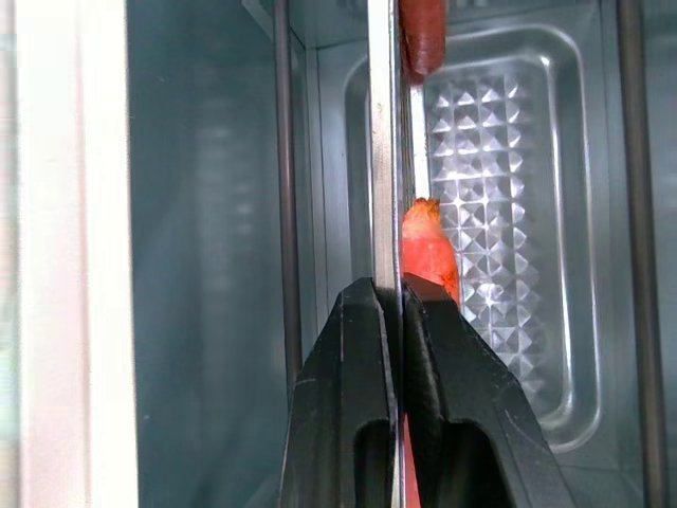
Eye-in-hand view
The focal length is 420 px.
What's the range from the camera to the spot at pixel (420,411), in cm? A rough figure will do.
7
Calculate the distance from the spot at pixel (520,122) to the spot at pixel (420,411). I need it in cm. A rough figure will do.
24
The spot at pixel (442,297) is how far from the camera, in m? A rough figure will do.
0.07
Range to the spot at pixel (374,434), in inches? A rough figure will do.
2
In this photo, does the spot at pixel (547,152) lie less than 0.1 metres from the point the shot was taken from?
no
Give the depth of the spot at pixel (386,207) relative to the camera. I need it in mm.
84
